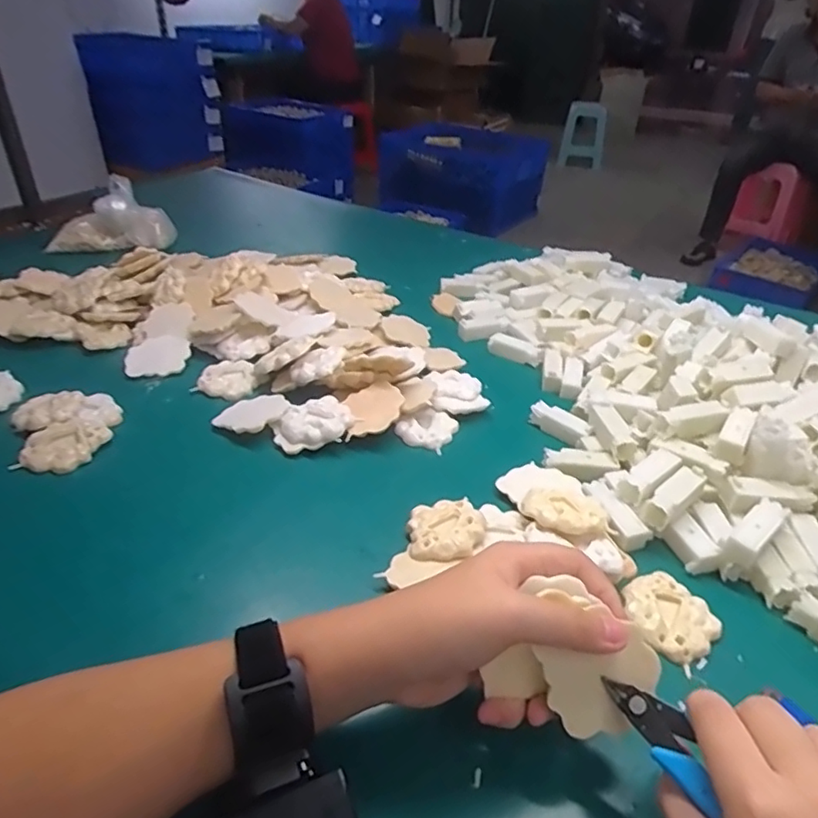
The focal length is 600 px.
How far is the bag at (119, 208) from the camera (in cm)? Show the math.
Edge pixels: (52, 239), (176, 239)
Actual span ≈ 19.3 cm
Apparent span = 176 − 52 = 124 px
Distance from the camera = focal length × actual span / apparent span = 600 × 19.3 / 124 = 93.4 cm
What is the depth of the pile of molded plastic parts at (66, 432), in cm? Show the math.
Edge pixels: (10, 419), (123, 419)
Actual span ≈ 10.1 cm
Apparent span = 123 − 10 = 113 px
Distance from the camera = focal length × actual span / apparent span = 600 × 10.1 / 113 = 53.6 cm
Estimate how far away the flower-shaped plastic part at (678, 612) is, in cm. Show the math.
Edge pixels: (634, 578), (709, 654)
Actual span ≈ 7.0 cm
Apparent span = √((709 − 634)² + (654 − 578)²) = 107 px
Distance from the camera = focal length × actual span / apparent span = 600 × 7.0 / 107 = 39.3 cm
